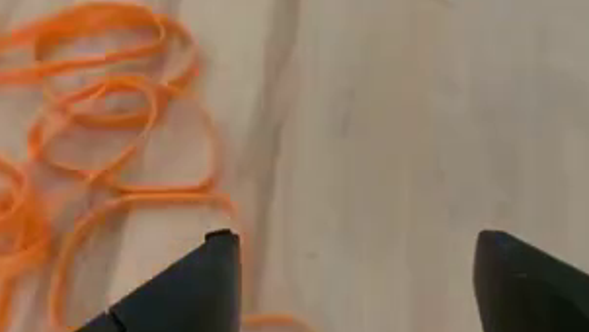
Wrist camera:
Looking at this photo, what's the depth of point (578, 196) in inches? Digits only. 8.0
how far away is point (24, 188) from the camera in this shot
Use inches. Digits only. 8.6
Camera distance of point (268, 61) in inches? Digits only. 9.3
Estimate depth: point (406, 155). Use inches. Digits only. 8.5
Guess how far point (410, 0) is from the lens. Use inches. Digits only. 9.6
What is the distance between the camera and point (219, 207) in inches? Digits only. 8.3
